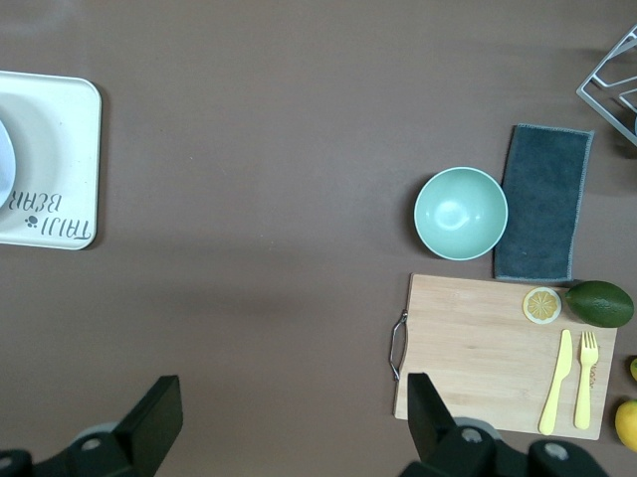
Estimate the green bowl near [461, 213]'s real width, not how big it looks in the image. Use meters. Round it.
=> 0.13
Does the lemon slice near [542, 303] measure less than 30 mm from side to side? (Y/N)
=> N.
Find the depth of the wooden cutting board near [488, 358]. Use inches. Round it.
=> 24
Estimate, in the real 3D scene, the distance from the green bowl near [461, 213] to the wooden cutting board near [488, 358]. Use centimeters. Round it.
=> 23
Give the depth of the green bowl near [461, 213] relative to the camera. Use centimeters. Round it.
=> 58
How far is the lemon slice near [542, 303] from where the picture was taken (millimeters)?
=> 590
